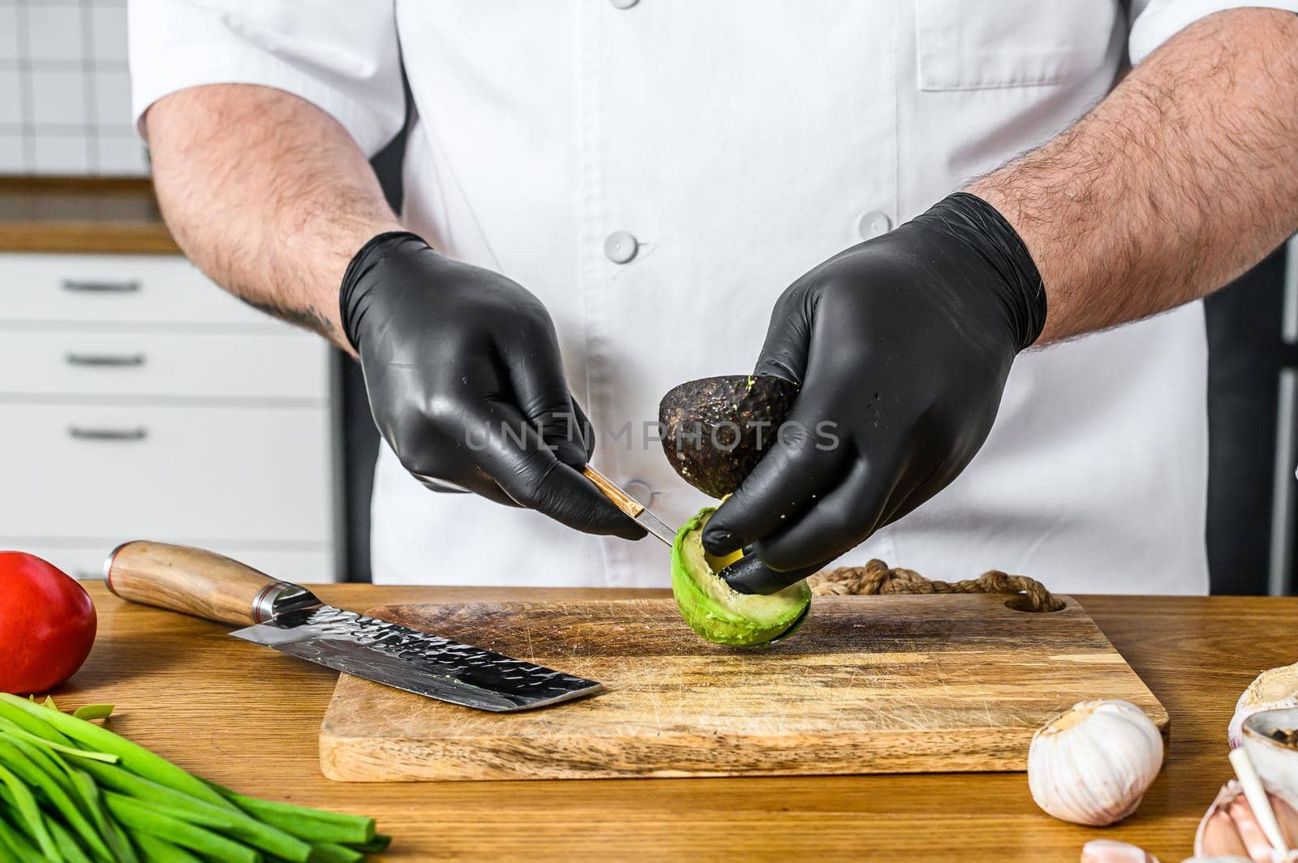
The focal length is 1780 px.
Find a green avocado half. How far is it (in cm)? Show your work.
Position in the image: (726, 601)
Opposite edges: (672, 555), (787, 635)
Apparent span = sqrt((787 - 672)^2 + (635 - 555)^2) = 140 px
True span: about 7.5 cm
Distance = focal length * true span / apparent span = 1780 * 7.5 / 140 = 95.4 cm
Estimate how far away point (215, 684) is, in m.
0.95
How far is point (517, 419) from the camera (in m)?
0.97
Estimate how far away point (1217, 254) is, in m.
1.05
